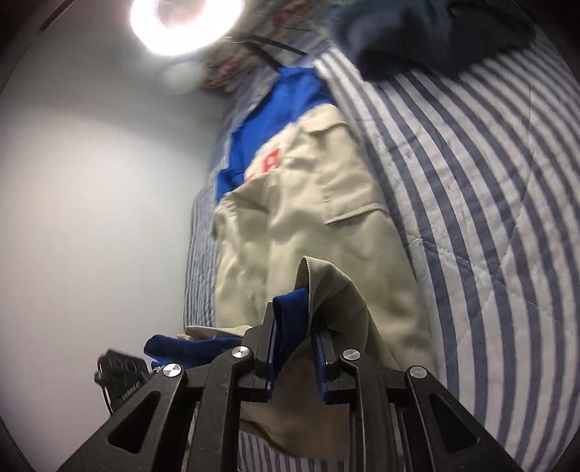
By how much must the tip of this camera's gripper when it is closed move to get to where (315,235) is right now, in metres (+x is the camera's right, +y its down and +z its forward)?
(0.025, -0.049, 0.075)

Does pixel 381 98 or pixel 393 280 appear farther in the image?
pixel 381 98

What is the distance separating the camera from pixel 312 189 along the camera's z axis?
8.73 inches

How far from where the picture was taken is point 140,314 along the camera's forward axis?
1.623 ft

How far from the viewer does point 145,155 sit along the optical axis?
61.2 cm

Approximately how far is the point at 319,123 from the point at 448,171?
0.479 ft

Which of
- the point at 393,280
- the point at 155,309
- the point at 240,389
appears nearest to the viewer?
the point at 240,389

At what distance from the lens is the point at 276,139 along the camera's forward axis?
32.4 centimetres

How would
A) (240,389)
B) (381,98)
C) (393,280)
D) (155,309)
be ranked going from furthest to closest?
(155,309)
(381,98)
(393,280)
(240,389)

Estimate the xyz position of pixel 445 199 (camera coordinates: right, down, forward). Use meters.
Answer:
(0.113, -0.035, 0.128)

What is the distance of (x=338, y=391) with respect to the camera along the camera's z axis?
62 mm

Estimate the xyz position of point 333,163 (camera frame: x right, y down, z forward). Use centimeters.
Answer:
(4.6, -8.5, 20.8)

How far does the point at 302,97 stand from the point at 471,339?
1.105 feet

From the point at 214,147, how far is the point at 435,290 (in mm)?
878

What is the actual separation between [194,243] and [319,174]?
1.548ft

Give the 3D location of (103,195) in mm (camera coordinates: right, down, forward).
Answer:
(-544, -159, 494)

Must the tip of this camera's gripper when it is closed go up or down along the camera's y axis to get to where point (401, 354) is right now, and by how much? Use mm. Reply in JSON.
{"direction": "down", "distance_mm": 34}

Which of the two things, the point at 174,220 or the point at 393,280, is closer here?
the point at 393,280

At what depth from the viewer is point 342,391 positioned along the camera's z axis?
2.43 inches

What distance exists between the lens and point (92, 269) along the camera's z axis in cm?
44.2

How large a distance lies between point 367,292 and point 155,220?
0.640m

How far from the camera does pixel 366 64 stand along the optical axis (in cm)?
18.5

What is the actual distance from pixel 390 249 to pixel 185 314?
536mm

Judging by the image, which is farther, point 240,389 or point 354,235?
point 354,235

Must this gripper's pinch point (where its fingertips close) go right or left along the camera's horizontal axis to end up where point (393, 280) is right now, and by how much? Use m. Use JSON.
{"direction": "right", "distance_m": 0.074}

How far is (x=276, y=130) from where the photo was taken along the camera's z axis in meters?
0.335

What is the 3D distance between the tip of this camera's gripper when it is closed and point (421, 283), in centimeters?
9.2
